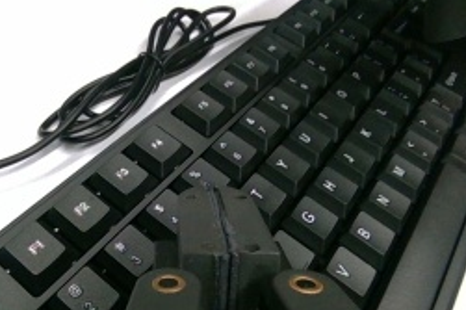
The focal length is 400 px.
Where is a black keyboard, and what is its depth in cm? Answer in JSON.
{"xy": [348, 119], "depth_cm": 17.6}
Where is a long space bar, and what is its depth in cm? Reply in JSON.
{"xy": [403, 309], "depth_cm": 12.9}
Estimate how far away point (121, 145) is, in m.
0.149
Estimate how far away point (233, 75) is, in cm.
18.4
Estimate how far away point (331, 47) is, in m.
0.204
